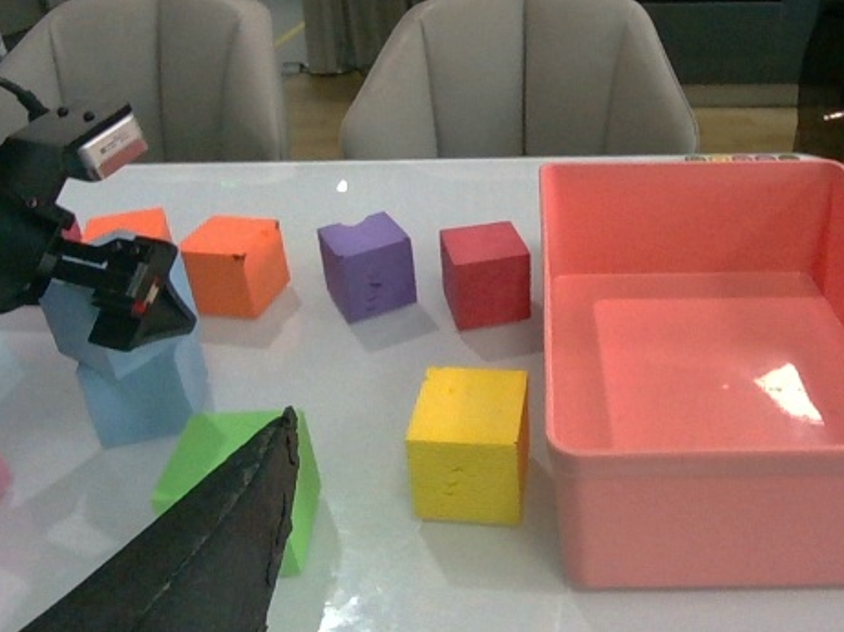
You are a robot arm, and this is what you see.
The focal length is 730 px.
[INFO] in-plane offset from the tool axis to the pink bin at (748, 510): Right: 9.9 centimetres, down: 19.4 centimetres
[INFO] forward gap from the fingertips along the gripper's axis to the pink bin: 15.4 centimetres
